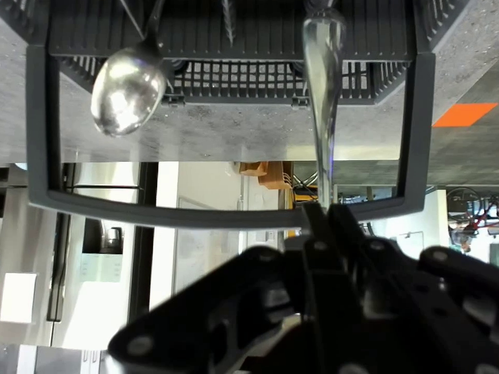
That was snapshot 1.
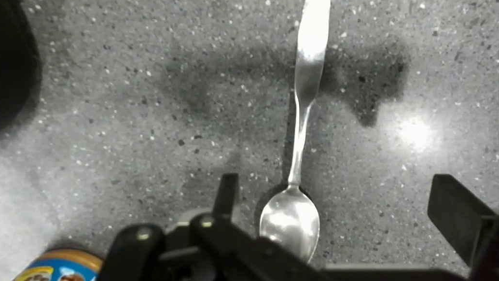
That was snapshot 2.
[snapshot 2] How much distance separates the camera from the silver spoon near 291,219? It's about 0.23 m away.
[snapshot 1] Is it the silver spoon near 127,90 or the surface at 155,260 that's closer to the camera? The silver spoon near 127,90, by the look of it.
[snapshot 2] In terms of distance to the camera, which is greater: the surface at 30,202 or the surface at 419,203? The more distant is the surface at 30,202.
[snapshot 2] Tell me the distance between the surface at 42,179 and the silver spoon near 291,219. Best guess: 0.17 m.
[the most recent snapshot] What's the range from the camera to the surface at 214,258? It's about 0.10 m away.
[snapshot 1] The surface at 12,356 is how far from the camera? Depth: 2.99 m.
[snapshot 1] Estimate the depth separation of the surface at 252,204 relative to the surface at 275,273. About 4.69 m further away.
